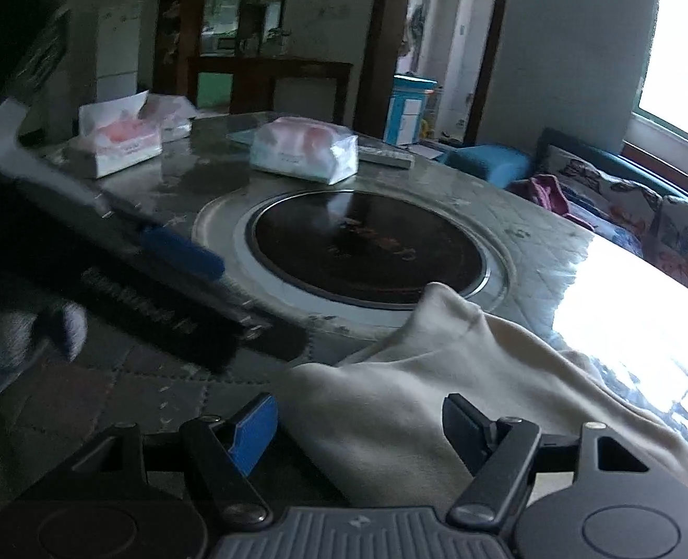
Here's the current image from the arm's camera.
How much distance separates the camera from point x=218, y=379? 0.21 m
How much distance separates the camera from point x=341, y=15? 2.27 m
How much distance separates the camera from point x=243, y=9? 2.88 m
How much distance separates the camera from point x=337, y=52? 2.40 m
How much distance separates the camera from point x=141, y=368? 0.21 m
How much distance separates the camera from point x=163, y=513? 0.05 m
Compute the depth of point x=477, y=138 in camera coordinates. 2.05 m
